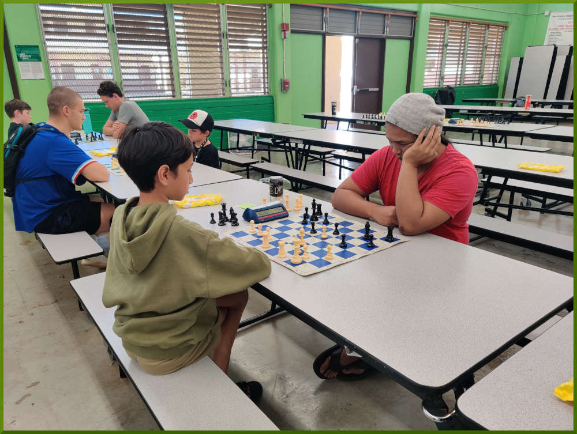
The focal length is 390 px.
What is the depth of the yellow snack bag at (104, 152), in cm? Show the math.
Edges: (90, 153), (116, 148)
True span ≈ 26.0 cm
Apparent span = √((116 − 90)² + (153 − 148)²) = 26 px
Distance from the camera = focal length × true span ÷ apparent span = 390 × 26.0 ÷ 26 = 390.0 cm
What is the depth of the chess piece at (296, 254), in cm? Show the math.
Edges: (298, 243), (293, 264)
True span ≈ 7.9 cm
Apparent span = √((298 − 293)² + (264 − 243)²) = 22 px
Distance from the camera = focal length × true span ÷ apparent span = 390 × 7.9 ÷ 22 = 140.0 cm
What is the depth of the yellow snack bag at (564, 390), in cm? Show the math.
Edges: (571, 378), (571, 402)
True span ≈ 5.0 cm
Apparent span = 402 − 378 = 24 px
Distance from the camera = focal length × true span ÷ apparent span = 390 × 5.0 ÷ 24 = 81.2 cm
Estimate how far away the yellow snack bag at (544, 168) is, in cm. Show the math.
Edges: (517, 165), (563, 169)
True span ≈ 34.8 cm
Apparent span = √((563 − 517)² + (169 − 165)²) = 46 px
Distance from the camera = focal length × true span ÷ apparent span = 390 × 34.8 ÷ 46 = 295.0 cm
